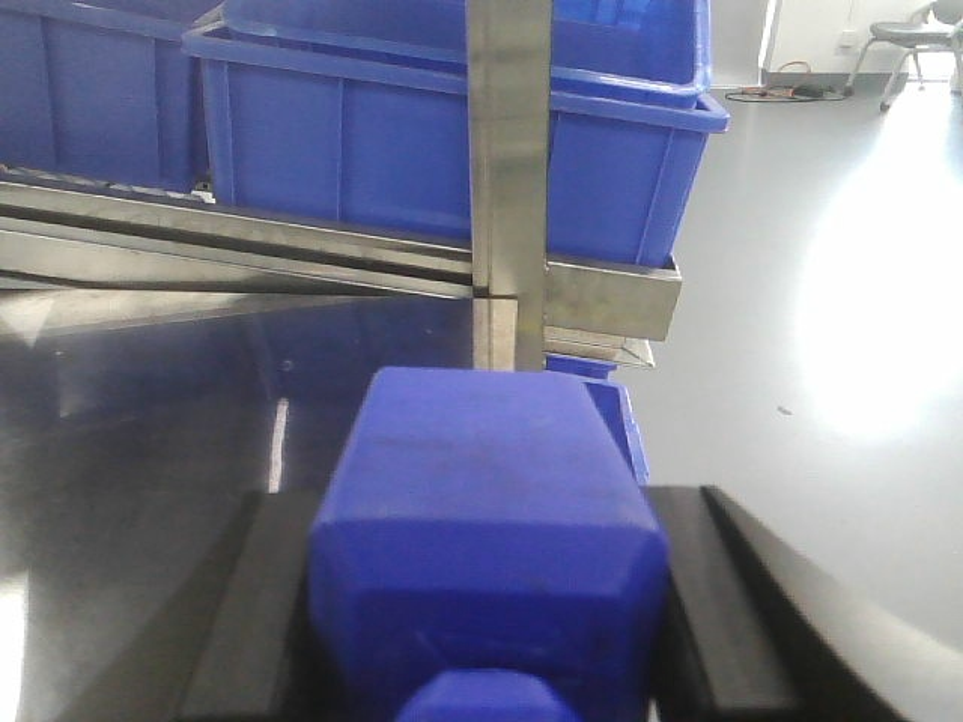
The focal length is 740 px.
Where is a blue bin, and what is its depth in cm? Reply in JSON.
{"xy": [98, 81], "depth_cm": 71.1}
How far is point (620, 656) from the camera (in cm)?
8.0
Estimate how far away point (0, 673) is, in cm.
33.4
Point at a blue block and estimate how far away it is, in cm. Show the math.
Location: (486, 534)
Edges: (312, 545), (665, 545)
Apparent size = 665 - 312 = 353 px
Actual size ≈ 3.9 cm
Distance = focal length · actual size / apparent size = 740 · 3.9 / 353 = 8.2 cm
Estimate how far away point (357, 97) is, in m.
0.657
